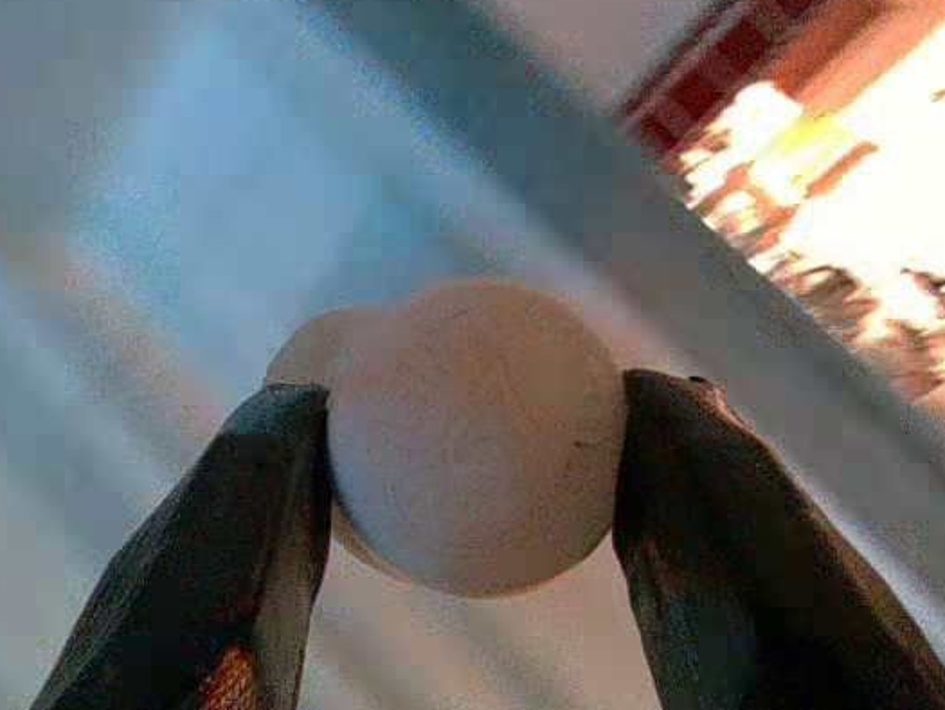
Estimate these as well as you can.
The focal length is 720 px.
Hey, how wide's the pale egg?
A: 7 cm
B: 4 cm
B
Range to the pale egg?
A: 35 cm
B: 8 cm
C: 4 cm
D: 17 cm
B
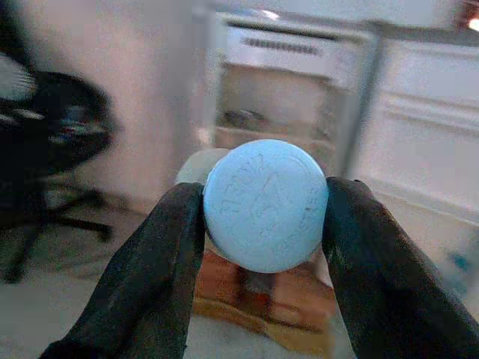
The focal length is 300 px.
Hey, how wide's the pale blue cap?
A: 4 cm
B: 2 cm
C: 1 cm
A
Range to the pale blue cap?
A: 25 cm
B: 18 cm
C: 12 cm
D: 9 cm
D
